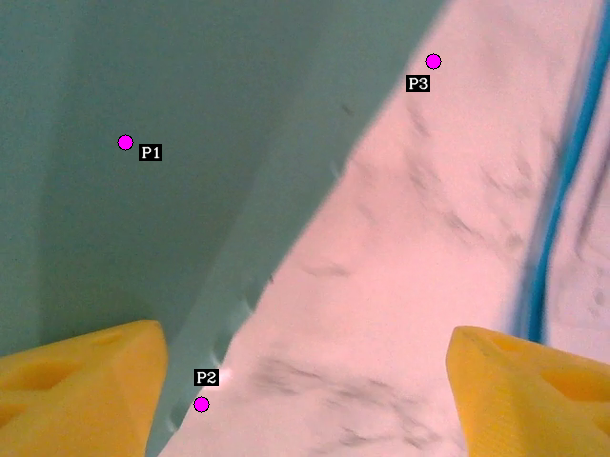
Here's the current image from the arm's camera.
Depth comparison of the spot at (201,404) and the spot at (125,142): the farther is the spot at (201,404).
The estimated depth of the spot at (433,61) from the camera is 5 in.
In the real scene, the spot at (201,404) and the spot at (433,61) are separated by 5 in, point to point.
